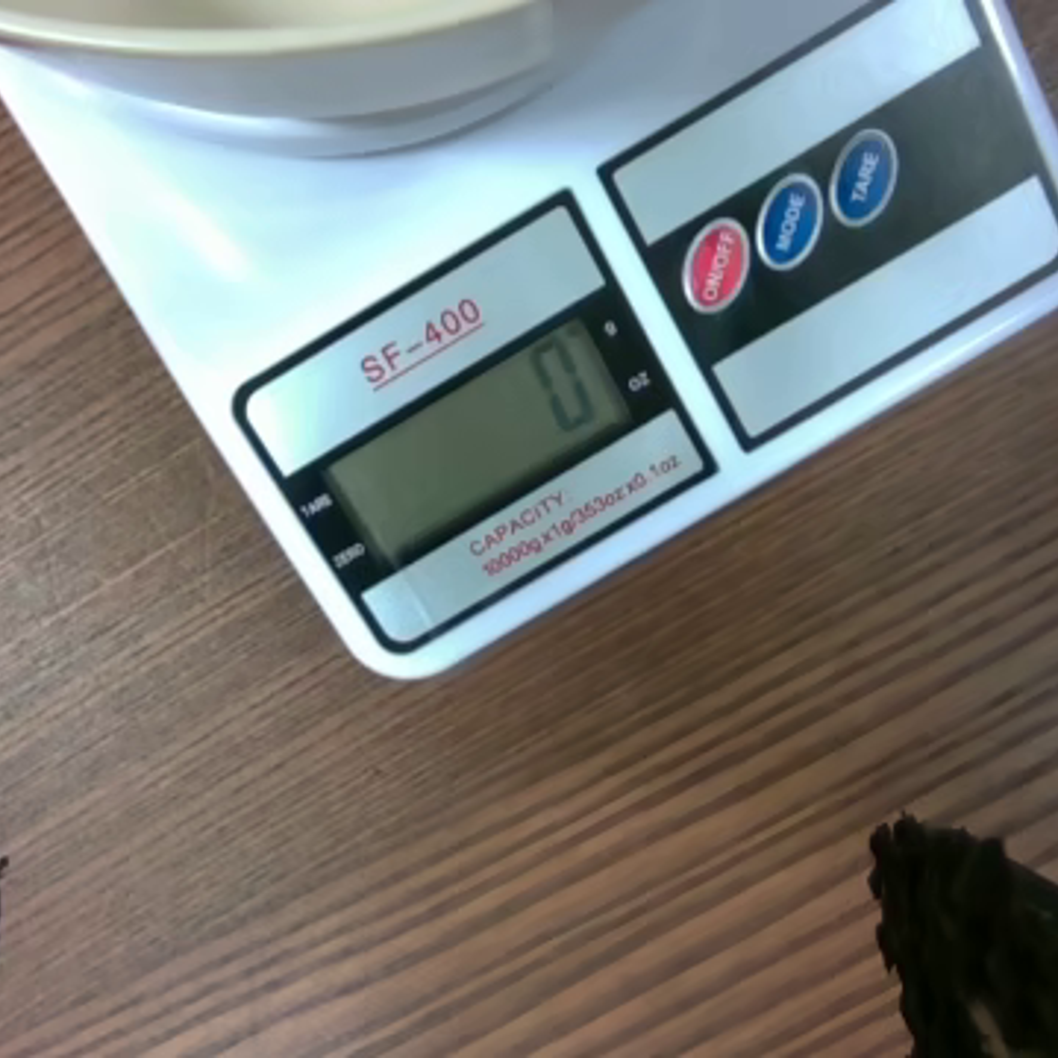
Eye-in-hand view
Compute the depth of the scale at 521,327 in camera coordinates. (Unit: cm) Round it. 16 cm
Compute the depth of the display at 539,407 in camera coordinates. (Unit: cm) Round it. 16 cm
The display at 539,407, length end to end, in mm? 50 mm
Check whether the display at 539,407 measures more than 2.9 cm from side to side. no
